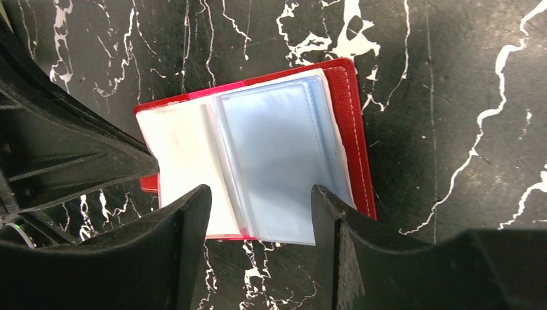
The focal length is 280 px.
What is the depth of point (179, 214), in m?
0.101
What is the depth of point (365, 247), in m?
0.065
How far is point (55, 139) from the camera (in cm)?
16.0
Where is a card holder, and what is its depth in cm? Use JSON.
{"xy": [272, 129], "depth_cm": 15.1}
